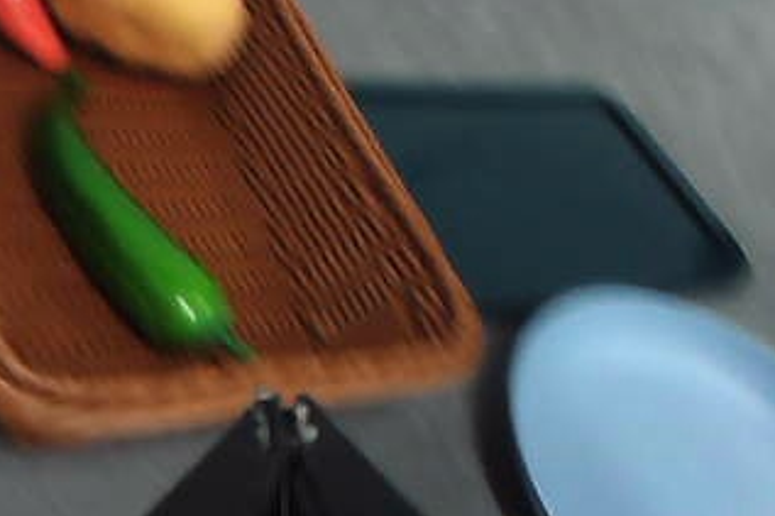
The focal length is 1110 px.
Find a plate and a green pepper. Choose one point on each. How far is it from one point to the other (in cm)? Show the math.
Plate: pixel (702, 487), depth ≈ 49.2 cm
Green pepper: pixel (145, 270), depth ≈ 40.2 cm
Offset across the image ≈ 25.6 cm
Depth offset = 49.2 − 40.2 = 9.0 cm
Straight-line distance = √(offset across the image² + depth offset²) = √(25.6² + 9.0²) = 27.1 cm
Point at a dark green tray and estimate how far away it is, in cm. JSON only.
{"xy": [546, 189], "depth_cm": 60.6}
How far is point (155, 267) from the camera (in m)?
0.401
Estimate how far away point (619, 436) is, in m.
0.494
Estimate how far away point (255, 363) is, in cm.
42.3
